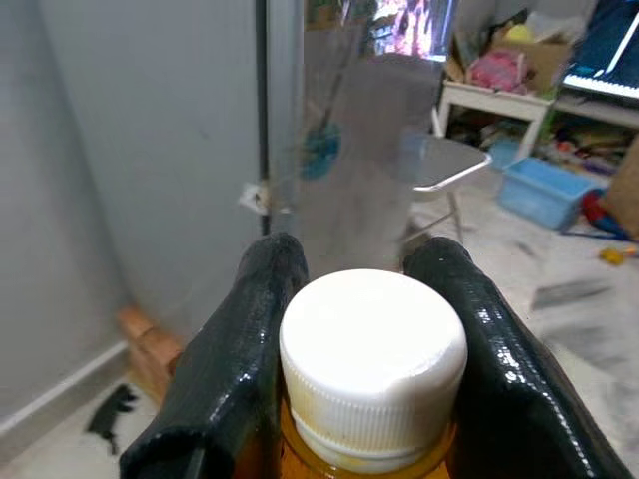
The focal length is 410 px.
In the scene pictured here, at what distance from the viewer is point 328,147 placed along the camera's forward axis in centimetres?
44.5

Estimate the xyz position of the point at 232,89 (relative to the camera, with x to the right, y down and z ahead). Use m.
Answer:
(-0.085, -0.139, 0.388)

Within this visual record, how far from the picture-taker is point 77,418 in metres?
0.90

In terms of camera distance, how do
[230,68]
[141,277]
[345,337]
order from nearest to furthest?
[345,337] < [230,68] < [141,277]

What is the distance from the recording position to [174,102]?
0.45 m

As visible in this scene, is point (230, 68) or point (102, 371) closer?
point (230, 68)

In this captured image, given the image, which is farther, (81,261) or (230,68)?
(81,261)

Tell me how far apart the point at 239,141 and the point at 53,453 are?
84.4 centimetres

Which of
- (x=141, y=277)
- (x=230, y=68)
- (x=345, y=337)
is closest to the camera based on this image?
(x=345, y=337)

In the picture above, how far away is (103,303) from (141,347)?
134 millimetres

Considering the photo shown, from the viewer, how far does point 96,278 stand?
2.792 ft

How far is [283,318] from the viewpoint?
6.6 cm

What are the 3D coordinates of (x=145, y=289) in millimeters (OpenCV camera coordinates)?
(-346, 111, 798)

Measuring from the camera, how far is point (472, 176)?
1140mm

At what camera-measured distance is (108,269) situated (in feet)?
2.84

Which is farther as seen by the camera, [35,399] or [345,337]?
[35,399]

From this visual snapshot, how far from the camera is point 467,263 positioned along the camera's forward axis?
0.08 m

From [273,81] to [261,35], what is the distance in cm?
3.8

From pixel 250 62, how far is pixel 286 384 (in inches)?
13.87

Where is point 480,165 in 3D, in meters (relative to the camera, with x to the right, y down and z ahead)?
(0.449, -0.192, 1.130)

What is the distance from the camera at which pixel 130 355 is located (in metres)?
0.94

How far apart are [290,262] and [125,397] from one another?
1.04 m
